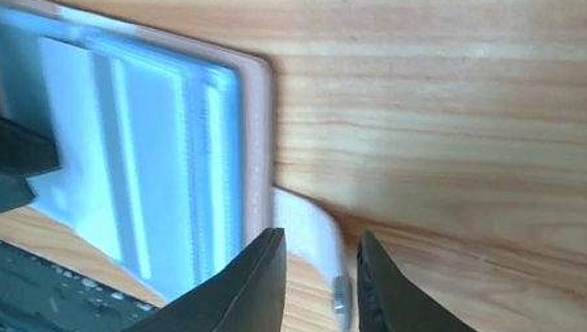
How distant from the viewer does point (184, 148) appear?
186mm

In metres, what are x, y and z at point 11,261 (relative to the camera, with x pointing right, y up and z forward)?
(-0.163, -0.056, 0.341)

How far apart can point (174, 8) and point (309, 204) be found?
7.6 centimetres

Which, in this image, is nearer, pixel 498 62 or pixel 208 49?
pixel 498 62

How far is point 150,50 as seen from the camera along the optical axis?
0.187 m

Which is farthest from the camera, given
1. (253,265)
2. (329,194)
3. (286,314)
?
(286,314)

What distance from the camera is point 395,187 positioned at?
154mm

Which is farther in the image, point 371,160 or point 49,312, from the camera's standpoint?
point 49,312

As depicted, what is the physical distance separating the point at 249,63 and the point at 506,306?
98mm

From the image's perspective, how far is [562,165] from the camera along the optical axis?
12.3 cm

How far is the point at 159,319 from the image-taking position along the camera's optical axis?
0.091m

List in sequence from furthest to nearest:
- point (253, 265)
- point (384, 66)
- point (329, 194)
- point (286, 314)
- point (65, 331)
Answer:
point (65, 331) → point (286, 314) → point (329, 194) → point (384, 66) → point (253, 265)

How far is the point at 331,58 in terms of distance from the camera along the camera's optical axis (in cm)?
15.3

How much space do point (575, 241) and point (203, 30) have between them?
0.403ft

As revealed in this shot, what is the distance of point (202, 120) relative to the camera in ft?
0.580

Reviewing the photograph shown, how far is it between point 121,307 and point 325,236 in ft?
0.484

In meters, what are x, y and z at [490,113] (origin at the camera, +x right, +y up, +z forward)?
(0.046, 0.012, 0.130)

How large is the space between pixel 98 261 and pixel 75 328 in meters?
0.068

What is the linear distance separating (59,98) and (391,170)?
140 millimetres

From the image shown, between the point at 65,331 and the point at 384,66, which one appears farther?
the point at 65,331

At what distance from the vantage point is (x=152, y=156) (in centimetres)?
19.8

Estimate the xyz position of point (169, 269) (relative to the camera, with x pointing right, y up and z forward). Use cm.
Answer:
(-4.6, -3.9, 21.5)

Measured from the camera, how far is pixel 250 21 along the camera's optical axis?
0.544 ft
